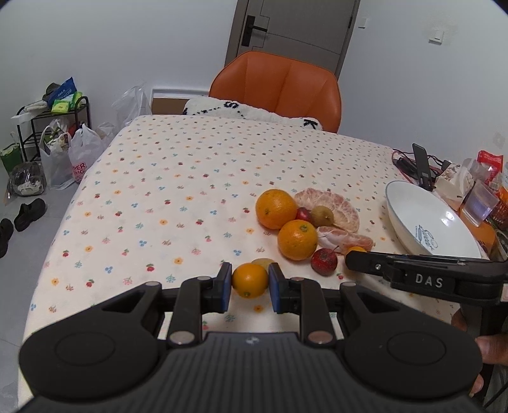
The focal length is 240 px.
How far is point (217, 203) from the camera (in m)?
0.267
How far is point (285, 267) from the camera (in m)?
0.216
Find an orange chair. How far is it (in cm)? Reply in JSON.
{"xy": [279, 85], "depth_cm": 79.1}
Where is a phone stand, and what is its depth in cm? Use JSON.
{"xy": [422, 165], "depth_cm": 46.1}
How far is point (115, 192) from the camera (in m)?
0.246
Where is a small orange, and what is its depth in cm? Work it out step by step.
Position in the image: (250, 280)
Endpoints: (250, 263), (250, 298)
Size in pixels = 298 - 263 = 35 px
Actual size ≈ 2.2 cm
Distance from the camera = focal length × actual size / size in pixels = 240 × 2.2 / 35 = 15.1 cm
